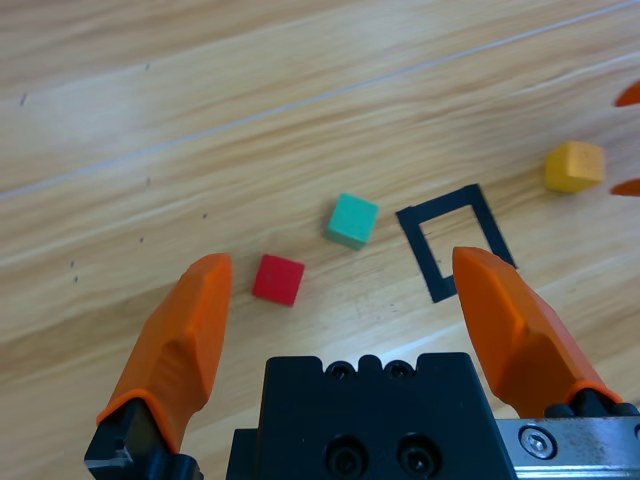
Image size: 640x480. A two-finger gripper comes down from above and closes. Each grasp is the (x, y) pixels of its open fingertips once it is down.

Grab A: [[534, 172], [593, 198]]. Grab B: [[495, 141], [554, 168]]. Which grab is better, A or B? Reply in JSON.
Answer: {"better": "A", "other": "finger_hits_object"}

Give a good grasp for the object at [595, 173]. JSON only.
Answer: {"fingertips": [[557, 141], [573, 203]]}

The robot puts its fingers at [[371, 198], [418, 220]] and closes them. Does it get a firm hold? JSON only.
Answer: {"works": false, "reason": "slips"}

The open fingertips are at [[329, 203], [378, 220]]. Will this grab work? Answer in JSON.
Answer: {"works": true}

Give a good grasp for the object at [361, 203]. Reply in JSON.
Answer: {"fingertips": [[321, 214], [377, 236]]}

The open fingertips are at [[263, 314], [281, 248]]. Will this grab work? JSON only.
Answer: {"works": true}

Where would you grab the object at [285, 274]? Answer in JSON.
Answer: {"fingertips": [[248, 274], [309, 291]]}

